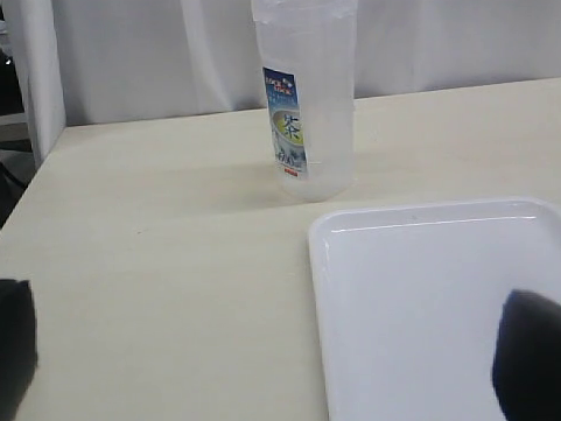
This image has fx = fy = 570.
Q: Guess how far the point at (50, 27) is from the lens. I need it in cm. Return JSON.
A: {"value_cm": 61.2}
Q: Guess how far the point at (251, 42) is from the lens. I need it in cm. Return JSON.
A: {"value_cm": 64.3}
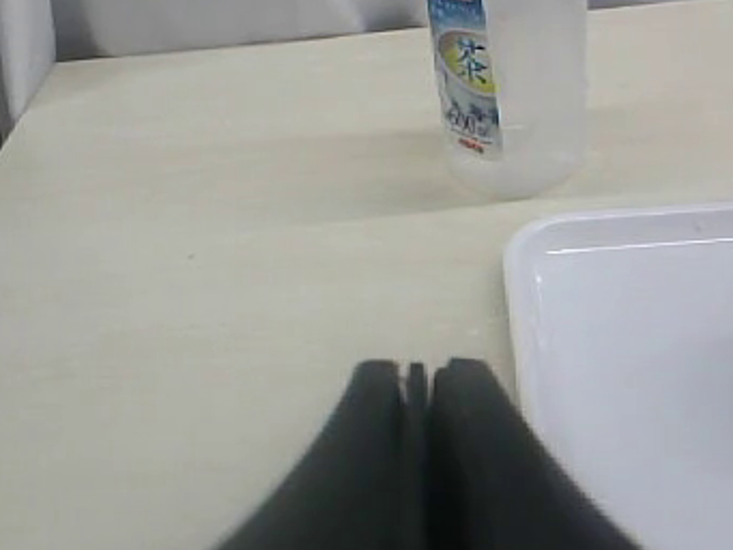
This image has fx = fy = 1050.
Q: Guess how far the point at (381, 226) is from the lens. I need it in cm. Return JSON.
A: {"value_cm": 49.6}
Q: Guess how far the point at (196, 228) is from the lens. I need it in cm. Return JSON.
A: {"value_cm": 51.6}
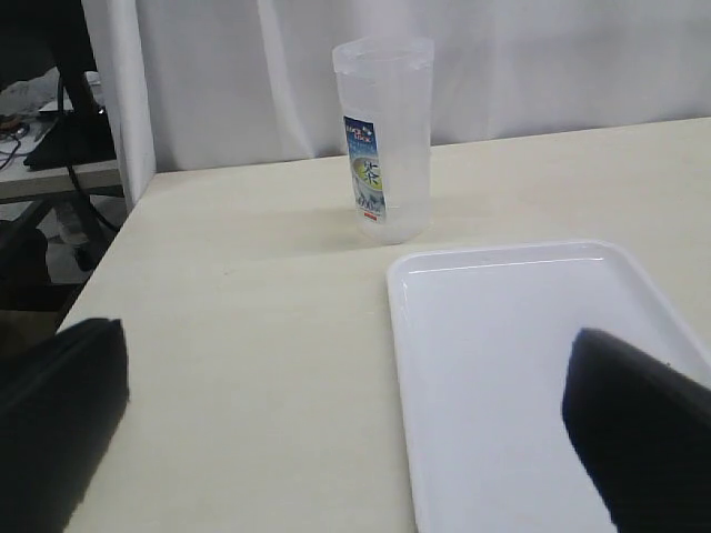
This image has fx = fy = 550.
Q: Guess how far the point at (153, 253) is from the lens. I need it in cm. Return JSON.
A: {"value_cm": 53.3}
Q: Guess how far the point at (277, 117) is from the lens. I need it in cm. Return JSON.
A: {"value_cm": 65.6}
